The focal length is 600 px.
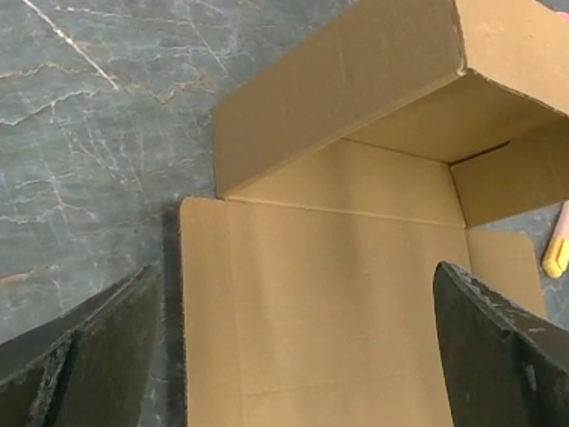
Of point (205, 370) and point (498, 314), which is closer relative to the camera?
point (498, 314)

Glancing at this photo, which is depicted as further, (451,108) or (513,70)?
(451,108)

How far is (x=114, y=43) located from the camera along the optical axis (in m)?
0.345

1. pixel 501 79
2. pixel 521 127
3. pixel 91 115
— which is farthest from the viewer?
pixel 521 127

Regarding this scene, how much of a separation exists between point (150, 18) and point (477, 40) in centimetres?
20.9

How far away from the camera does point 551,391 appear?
0.079 m

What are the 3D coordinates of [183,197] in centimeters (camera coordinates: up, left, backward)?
(0.9, 5.8, -34.7)

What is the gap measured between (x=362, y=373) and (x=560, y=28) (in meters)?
0.244

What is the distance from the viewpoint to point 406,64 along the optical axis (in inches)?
9.99

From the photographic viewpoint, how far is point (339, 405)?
0.380 metres

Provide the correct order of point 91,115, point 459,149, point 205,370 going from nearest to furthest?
point 205,370, point 91,115, point 459,149

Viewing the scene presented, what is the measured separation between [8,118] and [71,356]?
0.237 metres

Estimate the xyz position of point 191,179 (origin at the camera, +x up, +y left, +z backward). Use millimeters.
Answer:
(20, 55, -354)

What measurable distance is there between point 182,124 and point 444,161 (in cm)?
26.0

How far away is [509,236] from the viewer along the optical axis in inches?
20.34

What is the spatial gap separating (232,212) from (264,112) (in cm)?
6.7

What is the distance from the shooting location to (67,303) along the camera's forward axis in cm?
29.1

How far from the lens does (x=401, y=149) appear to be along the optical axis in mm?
482

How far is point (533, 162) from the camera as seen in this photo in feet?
1.526

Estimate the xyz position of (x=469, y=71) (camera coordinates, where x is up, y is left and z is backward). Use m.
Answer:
(0.057, -0.074, -0.234)

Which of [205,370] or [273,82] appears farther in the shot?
[273,82]

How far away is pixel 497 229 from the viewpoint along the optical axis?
0.554 m

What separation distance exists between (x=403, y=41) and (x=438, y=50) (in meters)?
0.020
